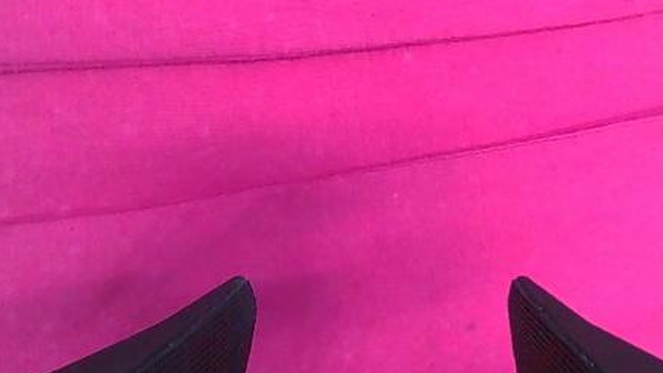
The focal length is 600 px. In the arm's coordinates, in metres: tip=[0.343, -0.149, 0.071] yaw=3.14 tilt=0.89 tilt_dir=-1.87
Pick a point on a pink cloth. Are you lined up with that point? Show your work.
Pink cloth: pixel (379, 82)
Going straight down, the gripper lands at: (329, 256)
Gap right in the image ≈ 0.019 m
Gap up in the image ≈ 0.060 m
Image right, in the arm's axes = (cos(yaw), sin(yaw)) = (cos(3.14), sin(3.14)) = (-1.000, 0.002)
Image up, in the arm's axes = (-sin(yaw), cos(yaw)) = (-0.002, -1.000)
Move = gap right · image right + gap up · image up = 0.019 · (-1.000, 0.002) + 0.060 · (-0.002, -1.000) = (-0.019, -0.060) m
New position = tip + move = (0.343, -0.149) + (-0.019, -0.060) = (0.324, -0.209) m
Distance to move = √((-0.019)² + (-0.060)²) = 0.063 m
Lined up (within 0.02 m)? 0.063 ≥ 0.02, so no
